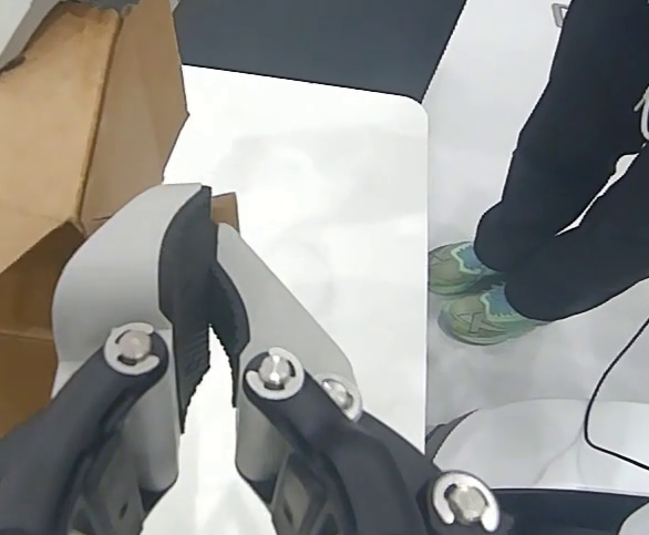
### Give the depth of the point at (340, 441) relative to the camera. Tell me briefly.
The point at (340, 441) sits about 3.1 in away.

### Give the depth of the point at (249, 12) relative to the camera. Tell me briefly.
The point at (249, 12) sits about 45.7 in away.

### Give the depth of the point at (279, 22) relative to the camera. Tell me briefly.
The point at (279, 22) sits about 46.6 in away.

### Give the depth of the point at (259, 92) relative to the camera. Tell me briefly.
The point at (259, 92) sits about 23.1 in away.

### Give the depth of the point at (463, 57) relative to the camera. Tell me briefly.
The point at (463, 57) sits about 68.1 in away.

